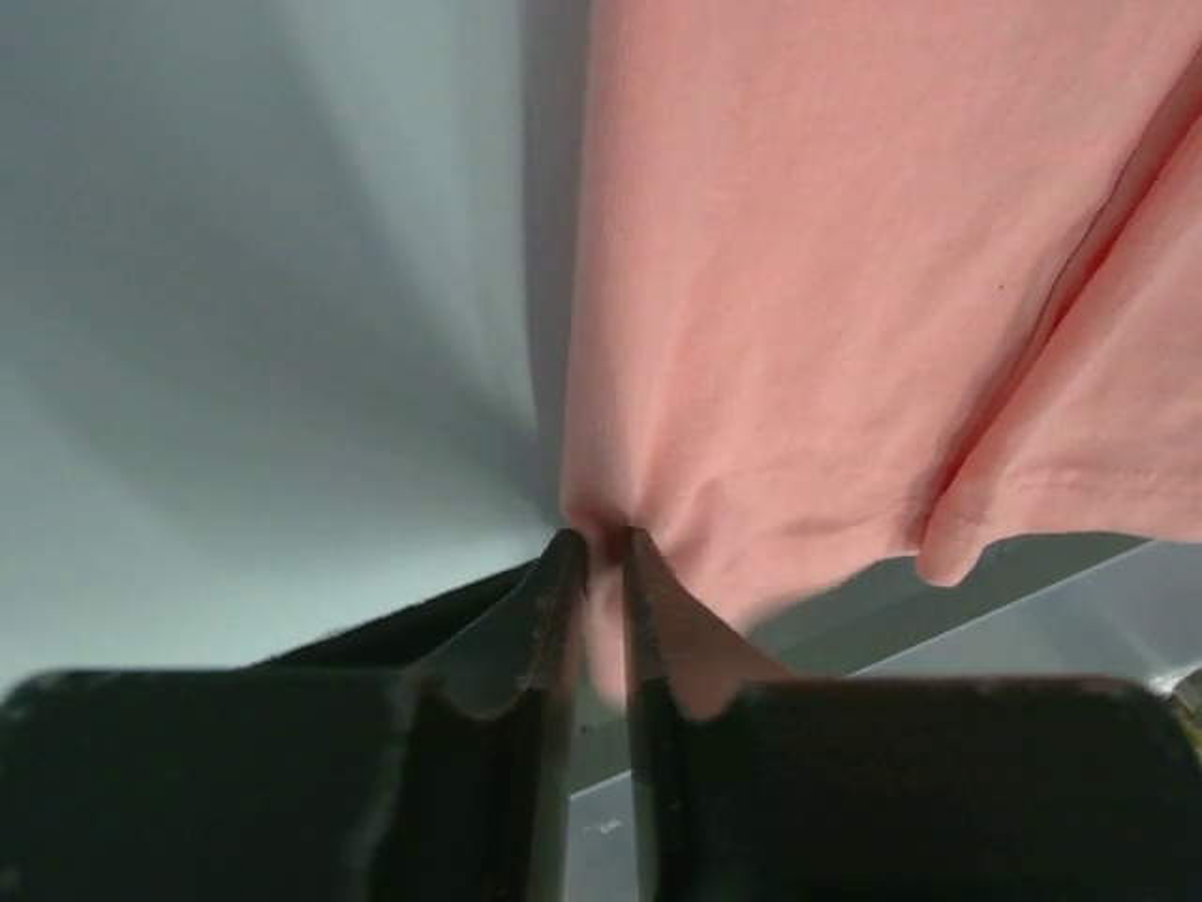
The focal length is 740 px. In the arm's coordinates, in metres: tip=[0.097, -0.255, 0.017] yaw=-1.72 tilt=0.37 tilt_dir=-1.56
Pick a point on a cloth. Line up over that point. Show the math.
Cloth: pixel (887, 318)
Where the gripper would land: (598, 544)
Offset right in the picture ≈ 0.060 m
Offset up in the picture ≈ 0.037 m
Picture right, in the arm's axes = (cos(yaw), sin(yaw)) = (cos(-1.72), sin(-1.72)) = (-0.149, -0.989)
Picture up, in the arm's axes = (-sin(yaw), cos(yaw)) = (0.989, -0.149)
Move = offset right × picture right + offset up × picture up = 0.060 × (-0.149, -0.989) + 0.037 × (0.989, -0.149) = (0.028, -0.065) m
Goal = tip + move = (0.097, -0.255) + (0.028, -0.065) = (0.125, -0.320) m
Distance to move = √(0.028² + (-0.065)²) = 0.071 m
Lined up to begin with (within 0.02 m)? 0.071 ≥ 0.02, so no
